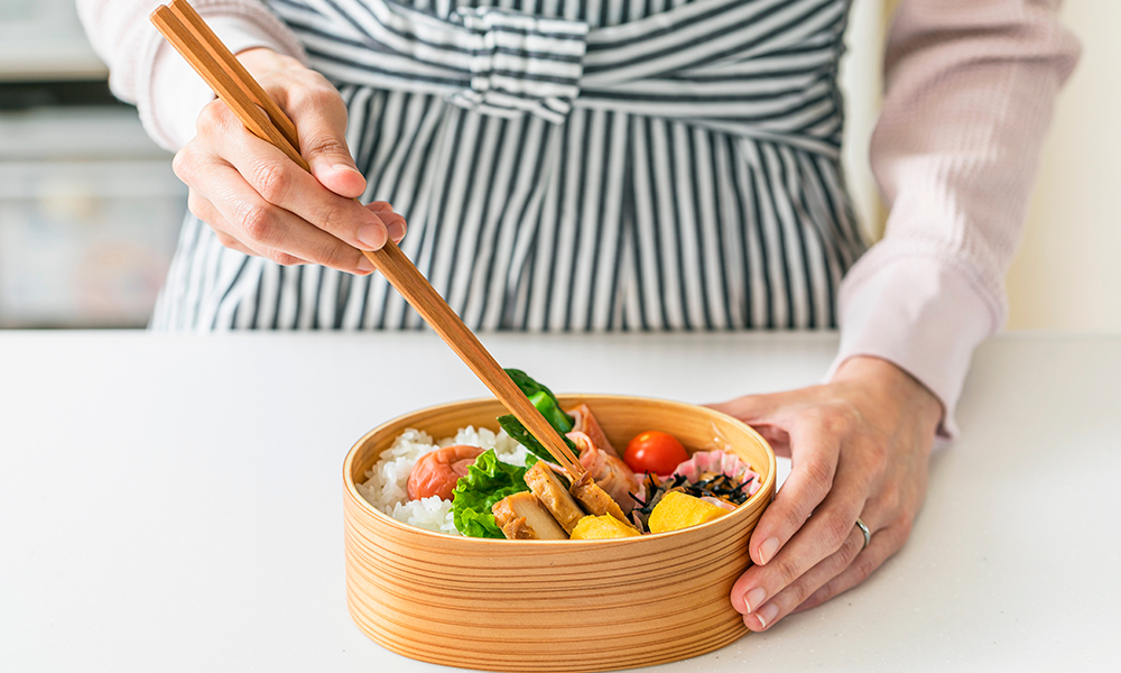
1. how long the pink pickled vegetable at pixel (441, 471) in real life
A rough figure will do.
3 cm.
